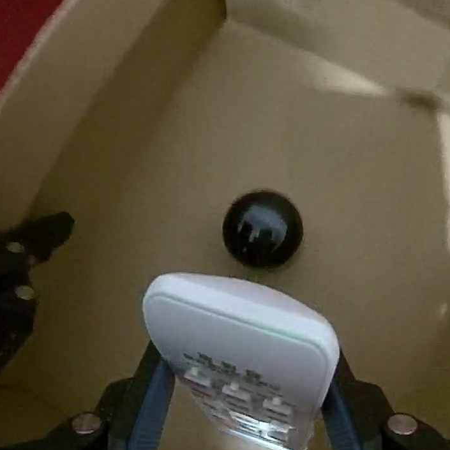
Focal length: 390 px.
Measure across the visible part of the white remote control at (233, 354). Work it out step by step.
Real size ≈ 4.9 cm
Edge pixels: (145, 322), (327, 388)
Size in pixels = √((327 − 145)² + (388 − 322)²) = 194 px
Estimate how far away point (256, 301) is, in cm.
8.3
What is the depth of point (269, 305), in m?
0.082
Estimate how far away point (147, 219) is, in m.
0.218
